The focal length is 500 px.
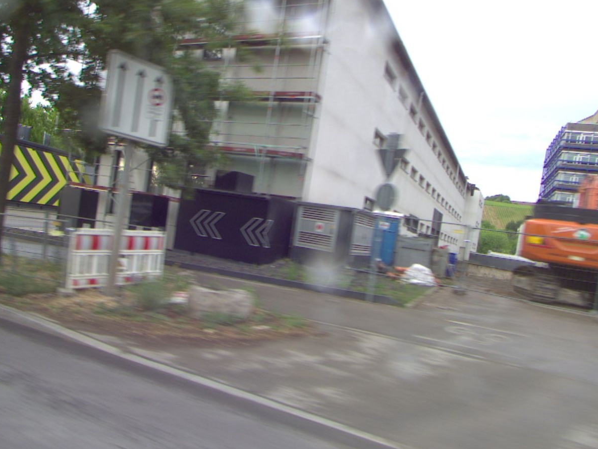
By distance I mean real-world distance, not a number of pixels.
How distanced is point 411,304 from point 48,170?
4504cm

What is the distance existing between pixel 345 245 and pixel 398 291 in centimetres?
323

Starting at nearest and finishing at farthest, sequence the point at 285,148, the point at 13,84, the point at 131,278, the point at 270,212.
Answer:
the point at 131,278, the point at 13,84, the point at 270,212, the point at 285,148

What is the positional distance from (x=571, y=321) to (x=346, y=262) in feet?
20.5

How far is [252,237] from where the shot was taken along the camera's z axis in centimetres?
1584

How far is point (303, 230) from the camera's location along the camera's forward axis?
16981 mm

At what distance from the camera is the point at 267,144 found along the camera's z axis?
738 inches

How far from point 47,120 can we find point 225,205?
5756 centimetres

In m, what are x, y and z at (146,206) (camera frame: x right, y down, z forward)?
(-5.55, -0.64, 17.67)

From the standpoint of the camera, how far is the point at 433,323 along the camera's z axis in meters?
9.76

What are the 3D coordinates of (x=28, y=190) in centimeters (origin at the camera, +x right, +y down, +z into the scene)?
(-2566, -314, 4489)

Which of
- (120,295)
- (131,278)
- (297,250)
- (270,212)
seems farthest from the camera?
(297,250)

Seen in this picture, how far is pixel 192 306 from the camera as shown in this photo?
7.60 metres

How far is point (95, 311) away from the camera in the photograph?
6.93 meters

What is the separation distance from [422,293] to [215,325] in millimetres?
7534

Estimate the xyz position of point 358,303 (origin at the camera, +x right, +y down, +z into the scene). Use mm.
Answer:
(1275, 1673, 11073)

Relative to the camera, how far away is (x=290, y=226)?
695 inches

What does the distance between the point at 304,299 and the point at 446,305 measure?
13.0 feet

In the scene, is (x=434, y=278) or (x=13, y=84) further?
(x=434, y=278)

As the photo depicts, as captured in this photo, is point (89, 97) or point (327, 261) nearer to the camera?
point (89, 97)

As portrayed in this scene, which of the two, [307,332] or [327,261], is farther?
[327,261]

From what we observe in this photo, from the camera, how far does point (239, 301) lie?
7.79 meters

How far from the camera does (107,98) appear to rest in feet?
25.0
